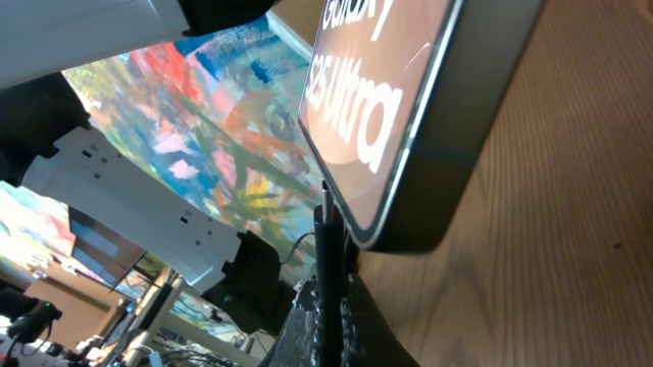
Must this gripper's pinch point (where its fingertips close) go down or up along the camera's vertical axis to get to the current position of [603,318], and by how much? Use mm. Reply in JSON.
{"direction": "down", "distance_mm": 55}

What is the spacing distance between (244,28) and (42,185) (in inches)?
26.78

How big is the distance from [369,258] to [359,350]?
0.420 meters

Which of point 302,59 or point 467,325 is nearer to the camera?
point 467,325

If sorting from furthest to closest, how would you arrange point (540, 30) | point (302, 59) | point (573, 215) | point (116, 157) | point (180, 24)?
point (302, 59) → point (540, 30) → point (116, 157) → point (573, 215) → point (180, 24)

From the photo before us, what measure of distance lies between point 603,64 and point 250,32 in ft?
2.382

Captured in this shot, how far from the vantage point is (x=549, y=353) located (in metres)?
0.226

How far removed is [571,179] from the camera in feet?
0.958

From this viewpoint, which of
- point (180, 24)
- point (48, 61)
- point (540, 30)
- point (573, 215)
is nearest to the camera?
point (180, 24)

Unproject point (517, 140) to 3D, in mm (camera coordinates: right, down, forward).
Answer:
(222, -48, 375)

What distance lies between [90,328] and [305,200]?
338.5 cm

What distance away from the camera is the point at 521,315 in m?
0.256

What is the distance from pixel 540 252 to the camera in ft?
0.903

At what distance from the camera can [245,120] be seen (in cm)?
103.8

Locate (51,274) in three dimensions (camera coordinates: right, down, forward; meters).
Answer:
(-2.658, 0.908, 3.203)

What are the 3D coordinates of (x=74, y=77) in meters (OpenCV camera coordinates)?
(-0.854, -0.358, 1.127)

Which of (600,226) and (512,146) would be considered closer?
(600,226)

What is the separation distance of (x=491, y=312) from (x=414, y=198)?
0.965 ft

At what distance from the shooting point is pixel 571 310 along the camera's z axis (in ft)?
0.757

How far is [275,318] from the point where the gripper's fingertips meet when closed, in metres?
0.306

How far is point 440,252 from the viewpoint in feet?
1.207

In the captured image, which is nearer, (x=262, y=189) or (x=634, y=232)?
(x=634, y=232)

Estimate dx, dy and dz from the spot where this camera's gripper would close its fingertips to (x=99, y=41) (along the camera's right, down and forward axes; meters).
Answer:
(-0.141, -0.124, 0.113)

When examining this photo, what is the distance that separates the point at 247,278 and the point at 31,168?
0.212 meters

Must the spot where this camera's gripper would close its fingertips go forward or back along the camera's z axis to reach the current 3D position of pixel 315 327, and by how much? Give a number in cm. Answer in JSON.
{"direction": "back", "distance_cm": 2.1}

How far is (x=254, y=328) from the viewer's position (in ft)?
1.198

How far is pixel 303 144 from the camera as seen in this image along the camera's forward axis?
41.01 inches
